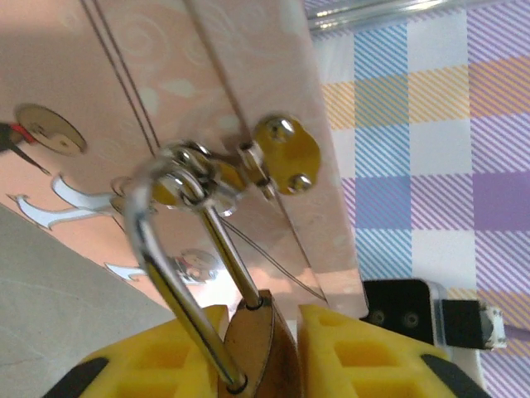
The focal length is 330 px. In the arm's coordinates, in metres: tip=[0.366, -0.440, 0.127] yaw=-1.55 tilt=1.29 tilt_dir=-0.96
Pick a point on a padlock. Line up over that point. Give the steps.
Padlock: at (261, 336)
Spot straight below the gripper: (19, 301)
Gap right in the picture: about -0.017 m, ignoring height (the point only appears right of the landing spot because of the viewpoint)
Gap up in the picture: about 0.002 m
Picture right, in the arm's axes = (cos(yaw), sin(yaw)) = (cos(-1.55), sin(-1.55)) = (0.021, -1.000)
Picture up, in the arm's axes = (-sin(yaw), cos(yaw)) = (1.000, 0.021)
Move = gap right * picture right + gap up * picture up = -0.017 * (0.021, -1.000) + 0.002 * (1.000, 0.021) = (0.002, 0.017) m
Goal = tip + move = (0.366, -0.440) + (0.002, 0.017) = (0.368, -0.423) m
Length of the move = sqrt(0.002^2 + 0.017^2) = 0.017 m
Already lined up (within 0.02 m)? 0.017 < 0.02, so yes
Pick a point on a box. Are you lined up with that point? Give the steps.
Box: at (208, 67)
Spot straight below the gripper: (19, 301)
Gap right in the picture: about -0.043 m, ignoring height (the point only appears right of the landing spot because of the viewpoint)
Gap up in the picture: about 0.055 m
Picture right, in the arm's axes = (cos(yaw), sin(yaw)) = (cos(-1.55), sin(-1.55)) = (0.021, -1.000)
Picture up, in the arm's axes = (-sin(yaw), cos(yaw)) = (1.000, 0.021)
Move = gap right * picture right + gap up * picture up = -0.043 * (0.021, -1.000) + 0.055 * (1.000, 0.021) = (0.054, 0.044) m
Goal = tip + move = (0.366, -0.440) + (0.054, 0.044) = (0.420, -0.396) m
Length of the move = sqrt(0.054^2 + 0.044^2) = 0.070 m
Lined up (within 0.02 m)? 0.070 >= 0.02, so no
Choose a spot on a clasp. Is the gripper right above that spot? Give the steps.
Clasp: at (281, 152)
Spot straight below the gripper: (19, 301)
Gap right in the picture: about -0.025 m, ignoring height (the point only appears right of the landing spot because of the viewpoint)
Gap up in the picture: about 0.043 m
Picture right, in the arm's axes = (cos(yaw), sin(yaw)) = (cos(-1.55), sin(-1.55)) = (0.021, -1.000)
Picture up, in the arm's axes = (-sin(yaw), cos(yaw)) = (1.000, 0.021)
Move = gap right * picture right + gap up * picture up = -0.025 * (0.021, -1.000) + 0.043 * (1.000, 0.021) = (0.042, 0.026) m
Goal = tip + move = (0.366, -0.440) + (0.042, 0.026) = (0.408, -0.414) m
Length of the move = sqrt(0.042^2 + 0.026^2) = 0.049 m
Lined up (within 0.02 m)? 0.049 >= 0.02, so no
